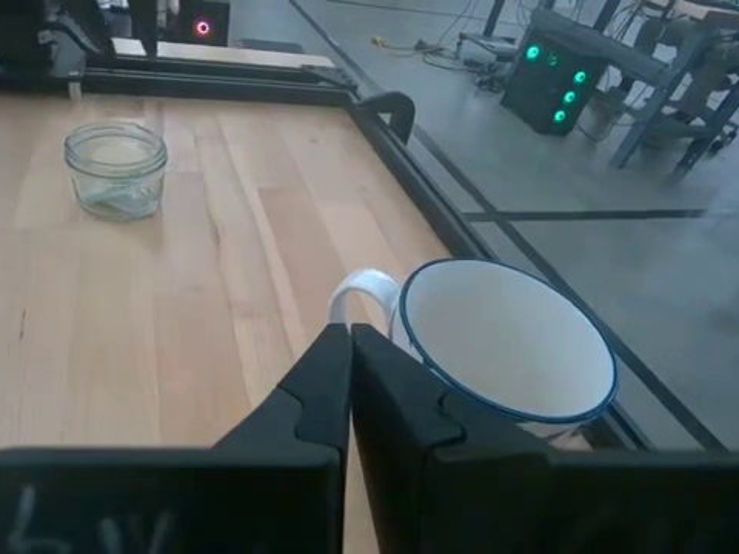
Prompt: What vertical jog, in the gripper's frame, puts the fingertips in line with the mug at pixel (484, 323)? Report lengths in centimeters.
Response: down by 3.8

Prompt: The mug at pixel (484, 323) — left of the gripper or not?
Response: no

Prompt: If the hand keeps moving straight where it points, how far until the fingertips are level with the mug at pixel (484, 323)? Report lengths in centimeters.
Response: 9.7

